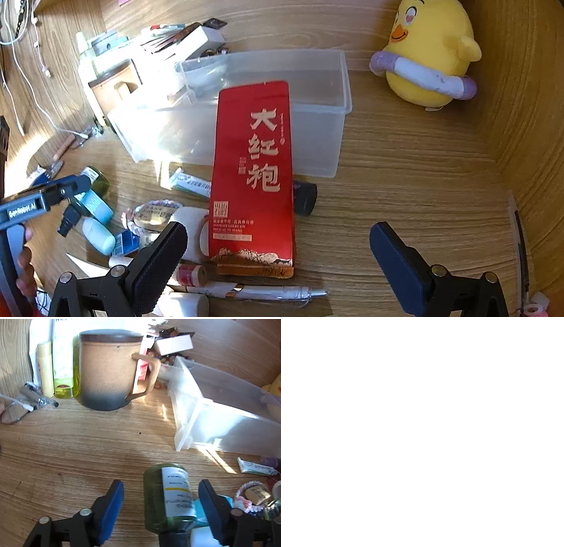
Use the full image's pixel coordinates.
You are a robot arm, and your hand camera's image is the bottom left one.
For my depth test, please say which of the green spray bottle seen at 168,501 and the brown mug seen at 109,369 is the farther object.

brown mug

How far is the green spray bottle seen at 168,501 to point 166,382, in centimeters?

26.5

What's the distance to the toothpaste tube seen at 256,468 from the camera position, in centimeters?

16.5

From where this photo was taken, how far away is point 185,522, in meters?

0.083

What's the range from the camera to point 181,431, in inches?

6.8

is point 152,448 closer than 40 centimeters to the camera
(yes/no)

Yes.

